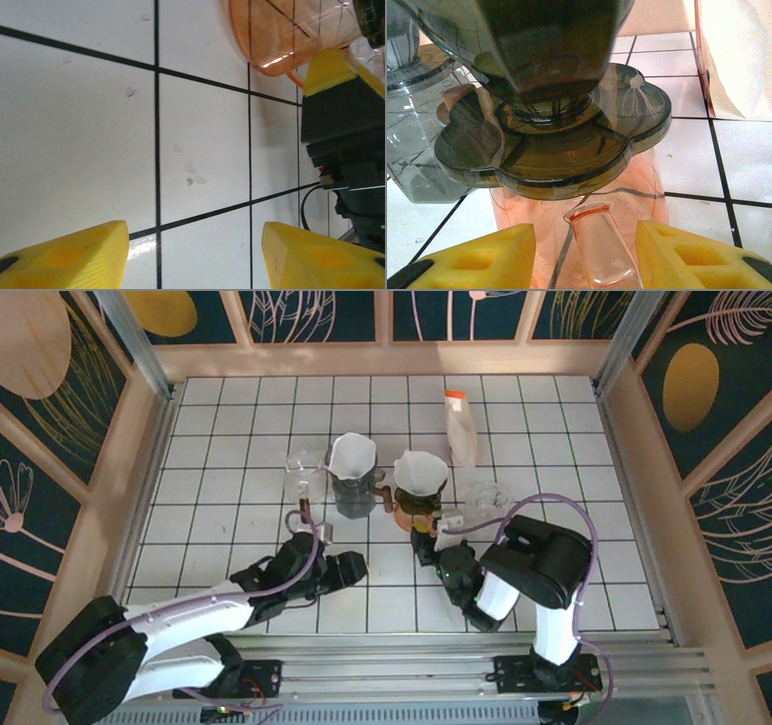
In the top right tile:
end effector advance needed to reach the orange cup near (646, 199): 6.5 centimeters.
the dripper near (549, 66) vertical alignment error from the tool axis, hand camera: Up: 6.3 centimeters.
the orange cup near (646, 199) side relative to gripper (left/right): Right.
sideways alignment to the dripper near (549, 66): Left: 1.0 centimeters.
